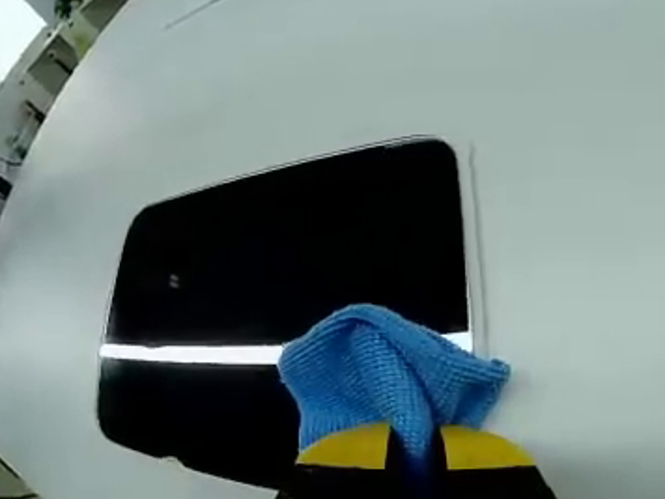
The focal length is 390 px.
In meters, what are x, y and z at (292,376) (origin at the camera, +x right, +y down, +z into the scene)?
(-0.014, 0.041, 0.124)

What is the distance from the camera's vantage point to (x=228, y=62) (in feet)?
0.98

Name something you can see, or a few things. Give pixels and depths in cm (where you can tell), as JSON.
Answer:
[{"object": "white table", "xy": [652, 152], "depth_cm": 12.9}, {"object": "mirror", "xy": [288, 286]}, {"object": "blue cleaning cloth", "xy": [387, 374], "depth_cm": 10.3}]

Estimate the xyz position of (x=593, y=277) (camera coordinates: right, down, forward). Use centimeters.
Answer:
(9.7, 1.1, 12.4)

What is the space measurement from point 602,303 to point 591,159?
0.07m

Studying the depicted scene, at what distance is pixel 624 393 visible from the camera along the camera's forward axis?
0.340ft

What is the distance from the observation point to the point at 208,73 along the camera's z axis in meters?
0.31

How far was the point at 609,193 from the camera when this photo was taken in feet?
0.43

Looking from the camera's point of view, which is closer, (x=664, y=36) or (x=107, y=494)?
(x=664, y=36)

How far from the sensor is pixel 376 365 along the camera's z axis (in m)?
0.10

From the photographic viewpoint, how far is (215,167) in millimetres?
240

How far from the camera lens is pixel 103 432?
19.9 cm

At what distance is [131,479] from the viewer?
18.1cm

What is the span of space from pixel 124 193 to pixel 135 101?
136mm

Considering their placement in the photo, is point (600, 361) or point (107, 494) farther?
point (107, 494)

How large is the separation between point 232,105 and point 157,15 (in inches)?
16.11
